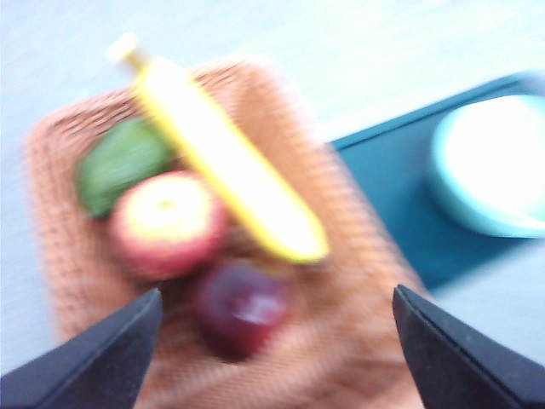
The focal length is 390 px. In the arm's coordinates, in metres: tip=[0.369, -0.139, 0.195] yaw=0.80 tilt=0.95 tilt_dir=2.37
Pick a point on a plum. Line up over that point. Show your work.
Plum: pixel (242, 307)
Where the gripper would land: (282, 387)
Error right in the image ≈ -0.023 m
Error up in the image ≈ 0.031 m
Image right, in the arm's axes = (cos(yaw), sin(yaw)) = (cos(0.80), sin(0.80)) = (0.697, 0.717)
Image up, in the arm's axes = (-sin(yaw), cos(yaw)) = (-0.717, 0.697)
Move = error right × image right + error up × image up = -0.023 × (0.697, 0.717) + 0.031 × (-0.717, 0.697) = (-0.038, 0.005) m
New position = tip + move = (0.369, -0.139) + (-0.038, 0.005) = (0.331, -0.134) m
Length of the move = √((-0.038)² + 0.005²) = 0.038 m
Already lined up (within 0.02 m)? 0.038 ≥ 0.02, so no
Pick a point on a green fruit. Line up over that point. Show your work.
Green fruit: pixel (123, 163)
Where the gripper would land: (282, 387)
Error right in the image ≈ -0.111 m
Error up in the image ≈ 0.133 m
Image right, in the arm's axes = (cos(yaw), sin(yaw)) = (cos(0.80), sin(0.80)) = (0.697, 0.717)
Image up, in the arm's axes = (-sin(yaw), cos(yaw)) = (-0.717, 0.697)
Move = error right × image right + error up × image up = -0.111 × (0.697, 0.717) + 0.133 × (-0.717, 0.697) = (-0.173, 0.013) m
New position = tip + move = (0.369, -0.139) + (-0.173, 0.013) = (0.196, -0.126) m
Length of the move = √((-0.173)² + 0.013²) = 0.173 m
Already lined up (within 0.02 m)? 0.173 ≥ 0.02, so no
